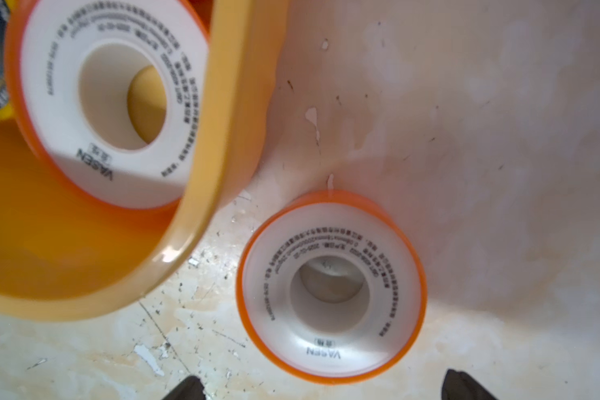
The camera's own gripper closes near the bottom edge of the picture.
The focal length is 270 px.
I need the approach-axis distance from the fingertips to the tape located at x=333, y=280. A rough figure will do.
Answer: Approximately 4 cm.
